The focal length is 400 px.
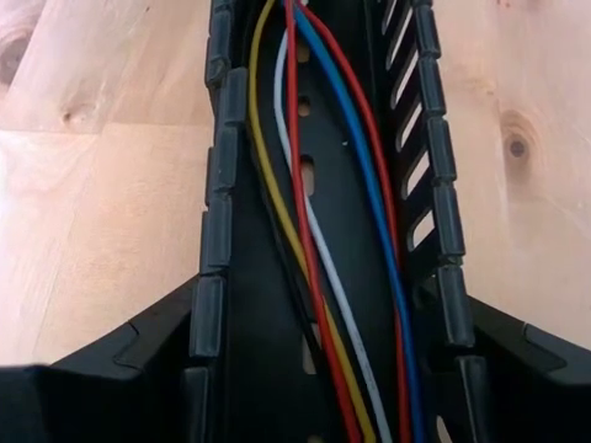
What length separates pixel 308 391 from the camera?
0.093m

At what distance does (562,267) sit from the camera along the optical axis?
11.1 centimetres

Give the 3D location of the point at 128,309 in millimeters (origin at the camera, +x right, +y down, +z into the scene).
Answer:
(-49, 26, 115)

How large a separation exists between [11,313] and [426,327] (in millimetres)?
119

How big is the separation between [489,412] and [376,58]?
0.328ft

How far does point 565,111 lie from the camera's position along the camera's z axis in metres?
0.128

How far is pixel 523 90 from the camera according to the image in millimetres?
131

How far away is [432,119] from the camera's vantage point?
85mm

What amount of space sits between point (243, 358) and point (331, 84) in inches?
3.09

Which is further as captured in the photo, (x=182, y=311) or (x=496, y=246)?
(x=496, y=246)

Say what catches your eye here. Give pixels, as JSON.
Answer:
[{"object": "cables", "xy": [314, 234]}]

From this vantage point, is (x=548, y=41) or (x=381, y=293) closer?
(x=381, y=293)

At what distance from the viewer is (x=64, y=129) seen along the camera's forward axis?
0.456 feet

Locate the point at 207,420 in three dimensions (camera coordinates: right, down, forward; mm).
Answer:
(-15, 34, 68)

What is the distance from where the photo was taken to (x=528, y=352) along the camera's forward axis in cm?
6.6

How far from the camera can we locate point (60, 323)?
11.5 cm

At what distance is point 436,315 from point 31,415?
6.5 cm

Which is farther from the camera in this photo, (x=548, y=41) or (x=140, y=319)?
(x=548, y=41)
